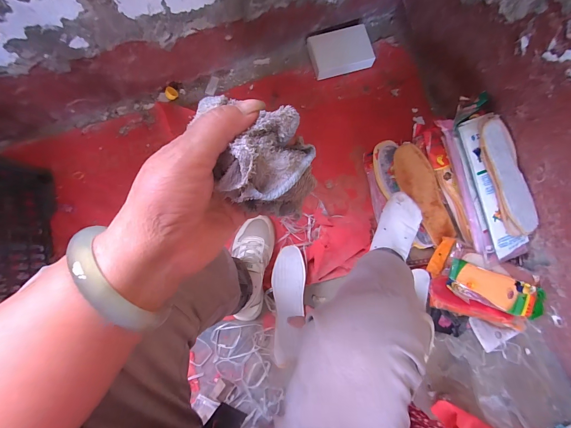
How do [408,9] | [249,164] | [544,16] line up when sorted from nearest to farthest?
[249,164]
[544,16]
[408,9]

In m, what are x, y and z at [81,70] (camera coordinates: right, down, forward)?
(-0.430, -0.302, 0.594)

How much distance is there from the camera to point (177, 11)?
545mm

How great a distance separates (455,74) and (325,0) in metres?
0.351

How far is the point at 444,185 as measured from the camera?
0.636 m

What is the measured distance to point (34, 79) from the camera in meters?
0.568

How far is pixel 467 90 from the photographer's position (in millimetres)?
649

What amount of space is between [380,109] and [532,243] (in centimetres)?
46.3

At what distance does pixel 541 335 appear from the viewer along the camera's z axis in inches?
25.57

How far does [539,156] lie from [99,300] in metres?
0.706

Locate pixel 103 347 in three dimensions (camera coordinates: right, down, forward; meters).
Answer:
(-0.103, 0.076, 0.160)

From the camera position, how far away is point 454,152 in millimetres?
584

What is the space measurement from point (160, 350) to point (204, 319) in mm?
86

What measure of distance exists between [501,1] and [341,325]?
0.627m

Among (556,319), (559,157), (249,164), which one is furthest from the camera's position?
(556,319)

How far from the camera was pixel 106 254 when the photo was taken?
15.4 cm

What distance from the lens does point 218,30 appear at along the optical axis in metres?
0.621

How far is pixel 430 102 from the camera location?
2.549ft

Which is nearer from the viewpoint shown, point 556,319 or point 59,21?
point 59,21

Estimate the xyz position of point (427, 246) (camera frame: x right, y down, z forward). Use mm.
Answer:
(328, 76, 649)

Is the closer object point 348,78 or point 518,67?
point 518,67

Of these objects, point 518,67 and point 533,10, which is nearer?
point 533,10

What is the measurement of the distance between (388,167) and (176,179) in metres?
0.593
